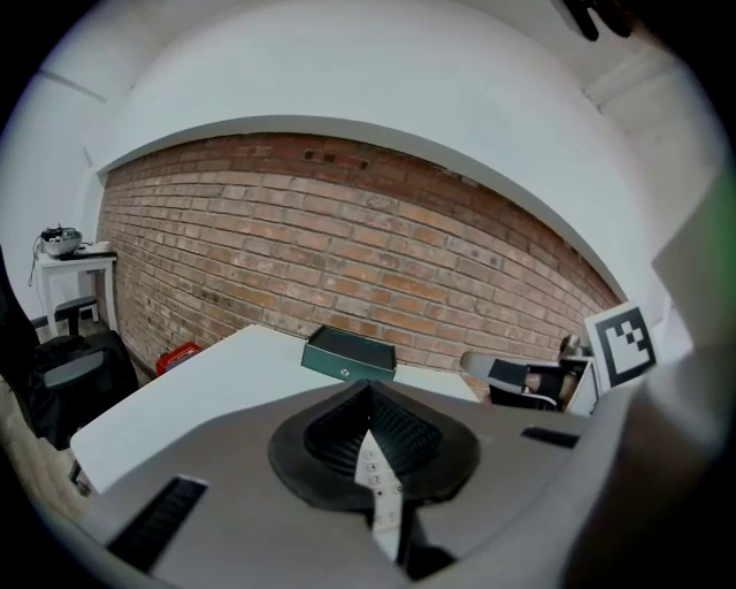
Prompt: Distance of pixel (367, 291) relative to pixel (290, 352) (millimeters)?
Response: 310

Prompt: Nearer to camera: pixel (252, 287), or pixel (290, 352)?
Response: pixel (290, 352)

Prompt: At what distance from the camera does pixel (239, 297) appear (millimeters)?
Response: 569

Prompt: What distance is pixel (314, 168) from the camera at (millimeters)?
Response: 507

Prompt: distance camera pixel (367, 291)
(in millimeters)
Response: 569

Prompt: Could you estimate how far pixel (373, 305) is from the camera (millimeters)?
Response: 576

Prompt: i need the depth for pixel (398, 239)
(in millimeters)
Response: 546

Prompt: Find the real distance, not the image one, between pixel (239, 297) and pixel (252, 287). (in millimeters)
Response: 73

